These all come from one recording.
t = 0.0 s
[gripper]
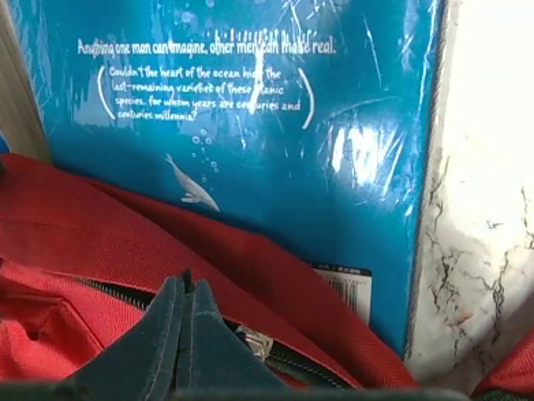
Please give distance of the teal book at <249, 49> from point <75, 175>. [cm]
approx. 9.7 centimeters
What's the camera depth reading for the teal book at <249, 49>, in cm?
approx. 17.3 centimeters
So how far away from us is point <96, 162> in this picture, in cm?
approx. 21.4 centimeters
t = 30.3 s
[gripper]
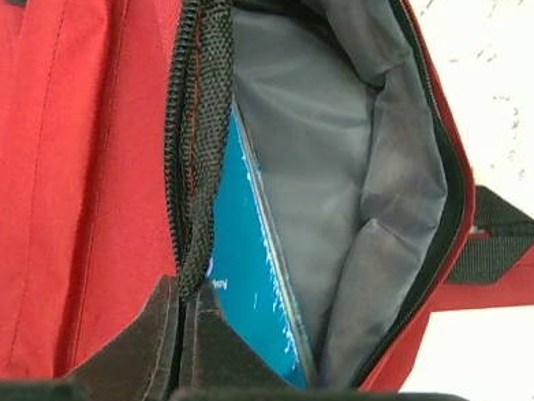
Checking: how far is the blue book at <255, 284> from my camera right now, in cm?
approx. 28.9 centimeters
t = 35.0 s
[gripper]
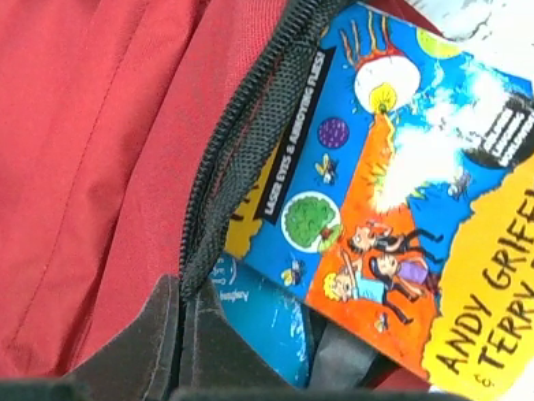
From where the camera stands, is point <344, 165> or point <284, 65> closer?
point <284, 65>
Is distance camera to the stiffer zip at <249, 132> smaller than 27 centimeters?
yes
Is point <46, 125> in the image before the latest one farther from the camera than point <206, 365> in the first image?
yes
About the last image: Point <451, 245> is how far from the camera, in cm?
approx. 20.6 centimeters
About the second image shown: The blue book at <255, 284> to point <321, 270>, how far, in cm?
approx. 3.7 centimeters
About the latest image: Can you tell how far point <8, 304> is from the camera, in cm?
approx. 28.2 centimeters
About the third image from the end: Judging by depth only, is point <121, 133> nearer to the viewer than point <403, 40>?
no
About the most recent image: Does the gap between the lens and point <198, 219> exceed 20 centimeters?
no
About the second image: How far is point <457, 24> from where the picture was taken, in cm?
approx. 32.2 centimeters
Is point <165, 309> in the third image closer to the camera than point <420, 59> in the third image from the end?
yes
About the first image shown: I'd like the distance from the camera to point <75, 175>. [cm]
approx. 22.0 centimeters
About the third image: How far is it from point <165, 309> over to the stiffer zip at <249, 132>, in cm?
approx. 5.2 centimeters
